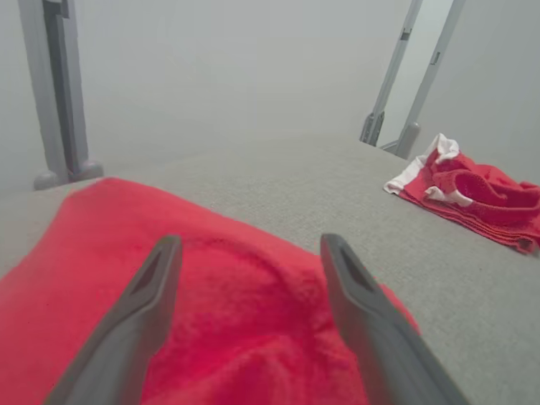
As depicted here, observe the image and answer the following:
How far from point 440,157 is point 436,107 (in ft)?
2.355

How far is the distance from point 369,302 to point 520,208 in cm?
36.6

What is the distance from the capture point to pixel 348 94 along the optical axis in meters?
1.053

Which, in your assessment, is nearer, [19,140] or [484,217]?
[484,217]

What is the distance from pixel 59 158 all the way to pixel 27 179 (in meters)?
0.058

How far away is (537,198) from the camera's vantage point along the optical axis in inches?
14.05

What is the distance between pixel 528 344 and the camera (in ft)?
0.830

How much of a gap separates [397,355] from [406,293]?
0.214m

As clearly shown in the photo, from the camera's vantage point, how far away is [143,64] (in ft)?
1.909

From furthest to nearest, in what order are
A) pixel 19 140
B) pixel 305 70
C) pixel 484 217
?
1. pixel 305 70
2. pixel 19 140
3. pixel 484 217

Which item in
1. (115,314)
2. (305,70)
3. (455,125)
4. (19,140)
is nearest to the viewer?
(115,314)

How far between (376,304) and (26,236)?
0.848 ft

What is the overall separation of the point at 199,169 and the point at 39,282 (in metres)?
0.266

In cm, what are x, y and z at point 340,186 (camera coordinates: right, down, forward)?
(7.9, -1.8, 40.2)

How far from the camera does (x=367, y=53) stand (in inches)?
39.72

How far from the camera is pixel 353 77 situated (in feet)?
3.348

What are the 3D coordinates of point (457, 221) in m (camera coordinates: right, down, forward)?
(0.195, 0.020, 0.375)

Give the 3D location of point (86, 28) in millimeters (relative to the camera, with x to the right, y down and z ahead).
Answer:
(-268, -255, 494)

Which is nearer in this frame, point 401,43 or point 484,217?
point 484,217

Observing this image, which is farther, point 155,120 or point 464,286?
point 155,120

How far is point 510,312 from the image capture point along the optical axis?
275 mm

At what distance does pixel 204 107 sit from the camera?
715mm

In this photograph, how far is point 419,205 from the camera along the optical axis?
39.3 cm
